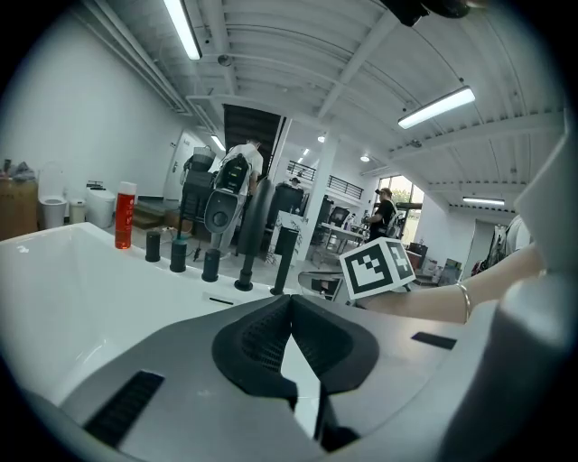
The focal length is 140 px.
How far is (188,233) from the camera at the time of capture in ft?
7.804

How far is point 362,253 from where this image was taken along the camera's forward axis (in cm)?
18.0

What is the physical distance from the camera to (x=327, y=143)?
2639mm

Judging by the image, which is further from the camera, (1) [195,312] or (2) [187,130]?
(2) [187,130]

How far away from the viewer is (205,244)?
7.081ft

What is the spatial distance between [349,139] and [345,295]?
366.8 centimetres

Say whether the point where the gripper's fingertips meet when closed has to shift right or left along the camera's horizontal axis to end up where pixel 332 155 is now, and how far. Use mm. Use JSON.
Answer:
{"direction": "right", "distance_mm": 930}

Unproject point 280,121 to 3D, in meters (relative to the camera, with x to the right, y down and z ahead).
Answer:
(-0.243, -2.793, 3.029)

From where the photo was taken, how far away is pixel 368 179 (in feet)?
27.421

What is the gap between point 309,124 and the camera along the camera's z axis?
2.663 m

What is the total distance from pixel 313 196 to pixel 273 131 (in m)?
2.191

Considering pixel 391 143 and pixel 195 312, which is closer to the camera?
pixel 195 312

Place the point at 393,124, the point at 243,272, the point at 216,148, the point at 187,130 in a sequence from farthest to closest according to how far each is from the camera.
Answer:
the point at 216,148, the point at 187,130, the point at 393,124, the point at 243,272

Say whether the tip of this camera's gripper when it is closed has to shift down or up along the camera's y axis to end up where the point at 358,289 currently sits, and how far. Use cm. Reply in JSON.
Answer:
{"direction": "down", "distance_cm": 3.0}

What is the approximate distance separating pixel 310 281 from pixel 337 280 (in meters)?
0.057

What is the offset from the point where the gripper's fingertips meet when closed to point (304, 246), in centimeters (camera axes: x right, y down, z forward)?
(31.3, 34.9, 276.1)

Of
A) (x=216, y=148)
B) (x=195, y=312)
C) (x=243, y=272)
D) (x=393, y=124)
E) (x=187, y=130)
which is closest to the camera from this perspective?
(x=195, y=312)

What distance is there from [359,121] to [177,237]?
429.6cm

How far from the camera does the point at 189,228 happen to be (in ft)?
7.903

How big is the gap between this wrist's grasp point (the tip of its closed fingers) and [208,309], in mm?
318

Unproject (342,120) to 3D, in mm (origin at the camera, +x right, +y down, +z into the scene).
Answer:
(1221, -2484, 2545)

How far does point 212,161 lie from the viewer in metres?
2.524

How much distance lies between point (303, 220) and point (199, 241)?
1.918m

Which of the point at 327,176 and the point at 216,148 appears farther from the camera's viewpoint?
the point at 216,148

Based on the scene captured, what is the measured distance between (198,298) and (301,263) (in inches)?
101.58

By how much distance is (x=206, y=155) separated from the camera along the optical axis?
7.672 ft

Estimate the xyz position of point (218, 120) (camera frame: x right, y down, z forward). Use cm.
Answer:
(-222.6, -335.4, 329.8)
